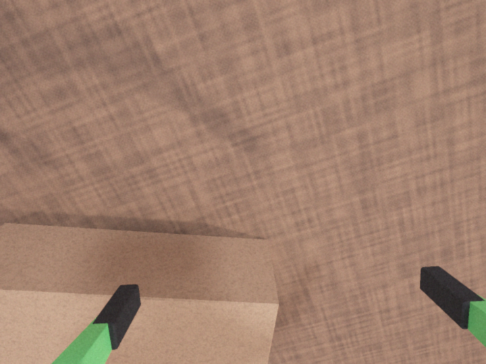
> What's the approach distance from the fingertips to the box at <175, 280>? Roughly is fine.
2 in.
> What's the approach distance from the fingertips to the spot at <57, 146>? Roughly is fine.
3 in.
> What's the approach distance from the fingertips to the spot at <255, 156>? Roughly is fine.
3 in.
